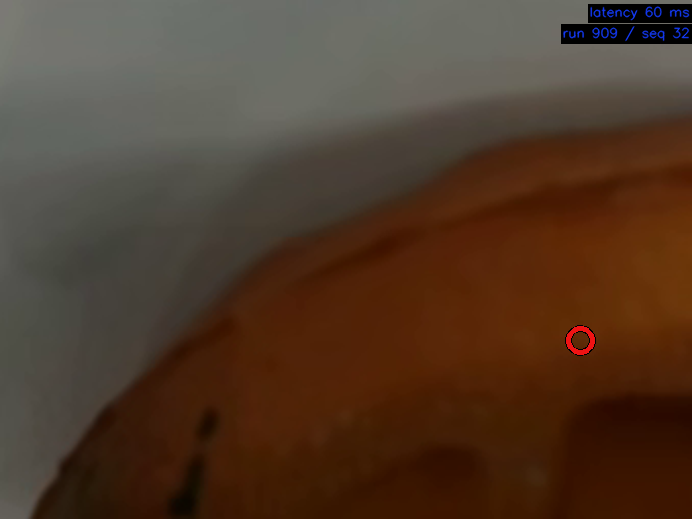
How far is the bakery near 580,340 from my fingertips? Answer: About 3.1 cm.
